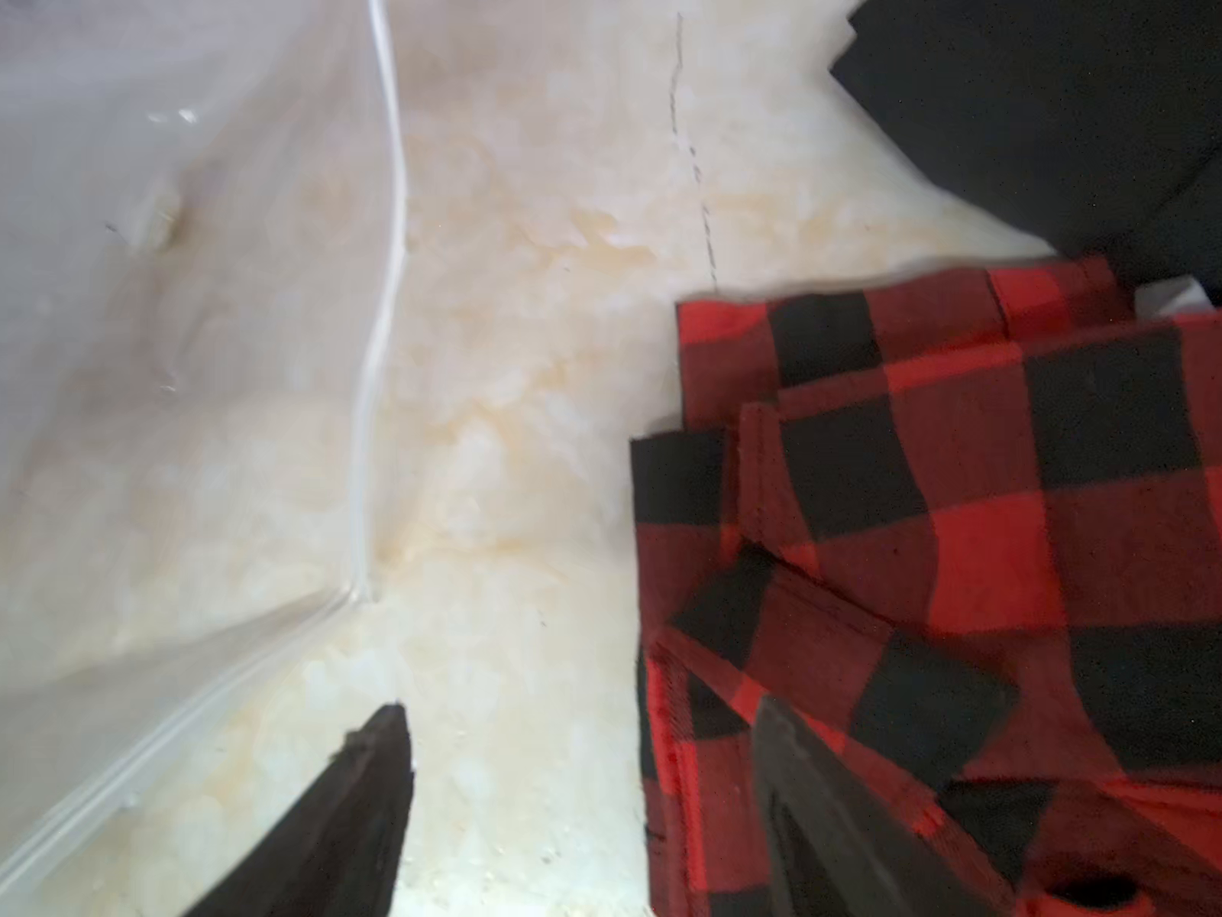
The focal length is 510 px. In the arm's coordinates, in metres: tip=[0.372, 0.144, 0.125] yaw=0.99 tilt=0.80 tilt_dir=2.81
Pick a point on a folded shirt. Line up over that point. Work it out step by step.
Folded shirt: pixel (987, 516)
Where the gripper would land: (642, 687)
Offset right in the picture ≈ 0.112 m
Offset up in the picture ≈ 0.052 m
Picture right, in the arm's axes = (cos(yaw), sin(yaw)) = (cos(0.99), sin(0.99)) = (0.549, 0.836)
Picture up, in the arm's axes = (-sin(yaw), cos(yaw)) = (-0.836, 0.549)
Move = offset right × picture right + offset up × picture up = 0.112 × (0.549, 0.836) + 0.052 × (-0.836, 0.549) = (0.018, 0.122) m
Target = tip + move = (0.372, 0.144) + (0.018, 0.122) = (0.390, 0.266) m
Length of the move = √(0.018² + 0.122²) = 0.123 m
Lined up to begin with (within 0.02 m)? 0.123 ≥ 0.02, so no
